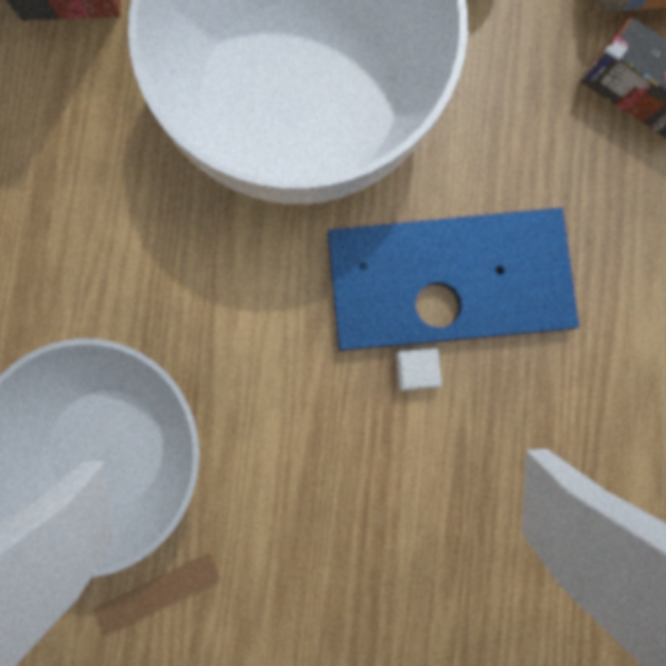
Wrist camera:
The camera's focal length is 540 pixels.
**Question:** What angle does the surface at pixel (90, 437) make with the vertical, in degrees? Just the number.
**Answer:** 90

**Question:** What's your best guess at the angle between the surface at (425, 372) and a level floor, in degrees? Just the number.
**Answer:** 0

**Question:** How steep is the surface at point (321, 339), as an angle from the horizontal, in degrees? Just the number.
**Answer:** 0

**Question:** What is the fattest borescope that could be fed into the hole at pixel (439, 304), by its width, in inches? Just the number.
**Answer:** 1.0

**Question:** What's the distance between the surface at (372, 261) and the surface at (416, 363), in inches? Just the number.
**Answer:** 2.4

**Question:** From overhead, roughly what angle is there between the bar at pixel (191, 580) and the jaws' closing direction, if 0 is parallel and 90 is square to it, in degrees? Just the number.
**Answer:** 24

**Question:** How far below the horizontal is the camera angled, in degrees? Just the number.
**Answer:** 84

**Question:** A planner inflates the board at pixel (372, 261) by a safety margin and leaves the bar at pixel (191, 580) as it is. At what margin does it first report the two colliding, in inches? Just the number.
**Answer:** 5.2

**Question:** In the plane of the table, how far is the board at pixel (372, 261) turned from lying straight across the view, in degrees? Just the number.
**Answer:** 6

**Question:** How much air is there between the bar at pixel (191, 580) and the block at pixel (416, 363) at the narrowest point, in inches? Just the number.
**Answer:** 5.5

